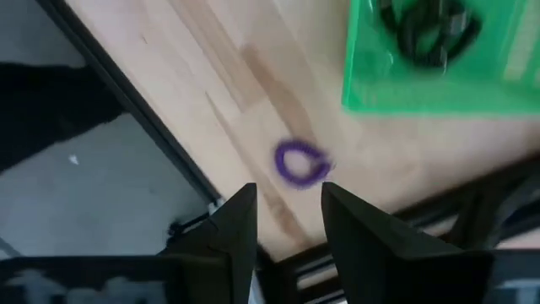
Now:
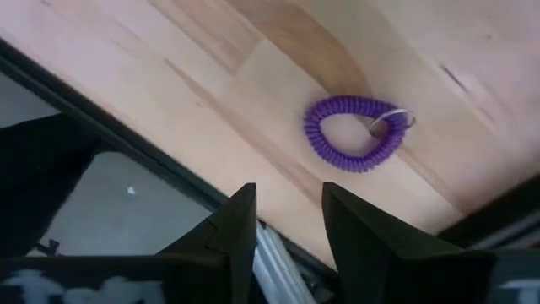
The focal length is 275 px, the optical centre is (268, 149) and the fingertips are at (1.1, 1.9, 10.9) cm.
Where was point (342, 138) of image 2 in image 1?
[294, 167]
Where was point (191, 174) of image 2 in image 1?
[191, 161]
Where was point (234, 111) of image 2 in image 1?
[236, 134]
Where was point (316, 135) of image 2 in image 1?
[280, 161]
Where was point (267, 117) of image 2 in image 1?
[255, 143]
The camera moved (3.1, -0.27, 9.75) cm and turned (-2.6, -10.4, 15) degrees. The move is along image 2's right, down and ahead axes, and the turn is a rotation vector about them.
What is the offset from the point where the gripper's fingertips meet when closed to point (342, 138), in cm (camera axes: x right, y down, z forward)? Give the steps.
In image 1: (294, 167)
Lens distortion: small
Corrected for the turn = (294, 167) rotated by (2.6, 10.4, -15) degrees = (347, 141)
Disparity in x = 347 − 342 = 5 px, too small to triangulate
Depth ≈ 15.7 cm
Right of the camera = (x − centre x) × depth / focal length = (342 − 268) × 15.7 / 275 = 4.2 cm
Down from the camera = (y − centre y) × depth / focal length = (138 − 149) × 15.7 / 275 = -0.6 cm
From the fingertips = (right, down, depth) − fingertips = (4.2, -0.6, 15.7) − (1.1, 1.9, 10.9) = (3.1, -2.5, 4.8) cm
Between the fingers? no
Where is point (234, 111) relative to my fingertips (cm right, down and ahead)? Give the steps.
In image 1: (236, 134)
Lens distortion: small
Corrected for the turn = (236, 134) rotated by (2.6, 10.4, -15) degrees = (281, 124)
Disparity in x = 281 − 234 = 47 px
Pixels from centre = 281 − 268 = 13 px
Depth = (focal length × move right − pixels from centre × move ahead) / disparity = (275 × 3.1 − 13 × 9.75) / 47 = (852.5 − 126.75) / 47 = 725.75 / 47 = 15.4 cm
Right of the camera = (x − centre x) × depth / focal length = (234 − 268) × 15.4 / 275 = -1.9 cm
Down from the camera = (y − centre y) × depth / focal length = (111 − 149) × 15.4 / 275 = -2.1 cm
From the fingertips = (right, down, depth) − fingertips = (-1.9, -2.1, 15.4) − (1.1, 1.9, 10.9) = (-3.0, -4.0, 4.5) cm
Between the fingers? no
